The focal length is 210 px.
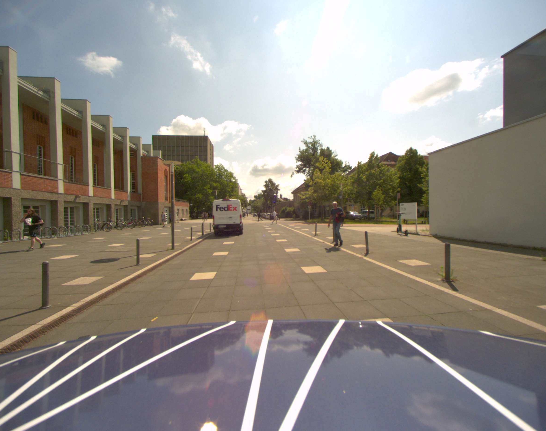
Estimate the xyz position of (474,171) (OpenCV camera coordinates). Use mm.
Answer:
(8598, -1908, 9150)

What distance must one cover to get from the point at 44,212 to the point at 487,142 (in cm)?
2587

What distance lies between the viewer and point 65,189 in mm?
15940

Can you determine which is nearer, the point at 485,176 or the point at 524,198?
the point at 524,198

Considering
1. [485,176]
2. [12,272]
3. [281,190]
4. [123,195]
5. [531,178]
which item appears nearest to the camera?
[12,272]

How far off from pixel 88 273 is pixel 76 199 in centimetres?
1548

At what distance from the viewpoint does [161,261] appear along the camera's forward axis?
7.67 meters

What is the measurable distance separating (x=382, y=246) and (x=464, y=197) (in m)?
4.50

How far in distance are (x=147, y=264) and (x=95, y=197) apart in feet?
56.1

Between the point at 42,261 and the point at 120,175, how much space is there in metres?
23.4

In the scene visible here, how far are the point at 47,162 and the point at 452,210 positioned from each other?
2832 centimetres

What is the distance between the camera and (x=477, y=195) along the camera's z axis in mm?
9075

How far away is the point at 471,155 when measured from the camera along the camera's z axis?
9.25 metres

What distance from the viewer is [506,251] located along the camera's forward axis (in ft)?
25.0

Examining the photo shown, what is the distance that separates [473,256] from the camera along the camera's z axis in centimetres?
682

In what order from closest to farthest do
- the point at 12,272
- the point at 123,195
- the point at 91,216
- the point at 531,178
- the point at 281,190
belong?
the point at 12,272 < the point at 531,178 < the point at 91,216 < the point at 123,195 < the point at 281,190

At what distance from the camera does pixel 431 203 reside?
11.3 m

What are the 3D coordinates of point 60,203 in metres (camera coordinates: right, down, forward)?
(-15.85, -0.88, 15.54)

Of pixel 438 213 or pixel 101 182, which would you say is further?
pixel 101 182

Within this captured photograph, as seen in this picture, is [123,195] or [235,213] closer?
[235,213]

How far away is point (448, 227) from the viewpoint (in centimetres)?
1042

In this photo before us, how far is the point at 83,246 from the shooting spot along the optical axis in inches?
435

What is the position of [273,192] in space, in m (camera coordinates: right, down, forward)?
(0.05, -5.29, 48.02)
